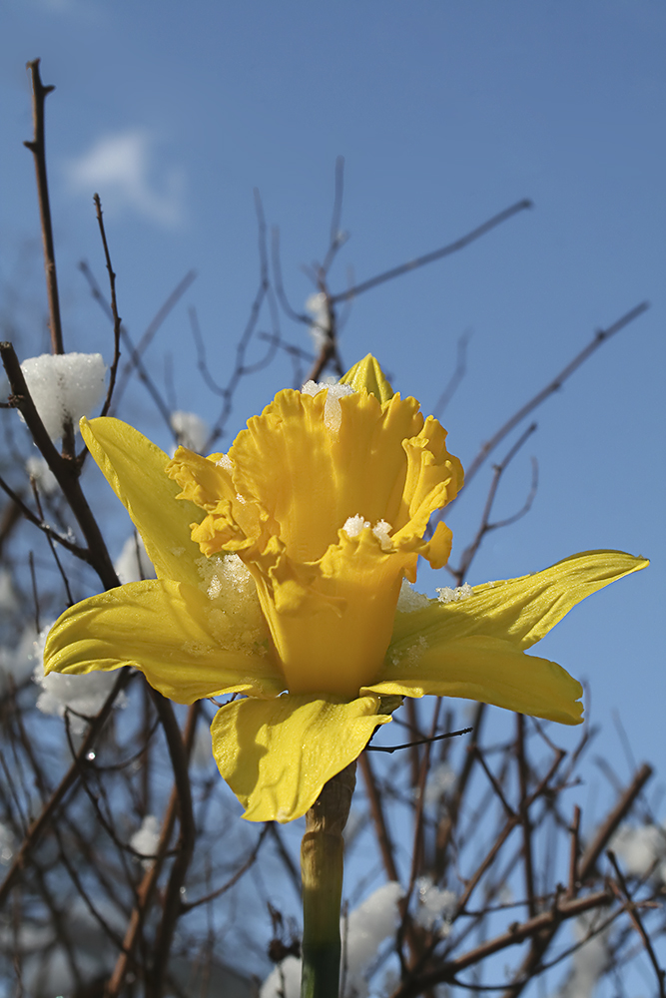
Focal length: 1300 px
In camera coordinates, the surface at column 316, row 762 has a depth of 7.6 in.
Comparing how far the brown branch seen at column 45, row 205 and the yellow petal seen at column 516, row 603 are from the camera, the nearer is the yellow petal.
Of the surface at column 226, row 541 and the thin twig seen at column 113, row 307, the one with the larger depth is the thin twig seen at column 113, row 307.
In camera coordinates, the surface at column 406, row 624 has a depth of 8.7 in.
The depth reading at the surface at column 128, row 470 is 9.0 in.
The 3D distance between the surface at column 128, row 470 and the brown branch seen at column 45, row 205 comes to 3.1 in.
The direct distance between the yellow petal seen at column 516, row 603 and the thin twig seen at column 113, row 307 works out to 4.1 in.
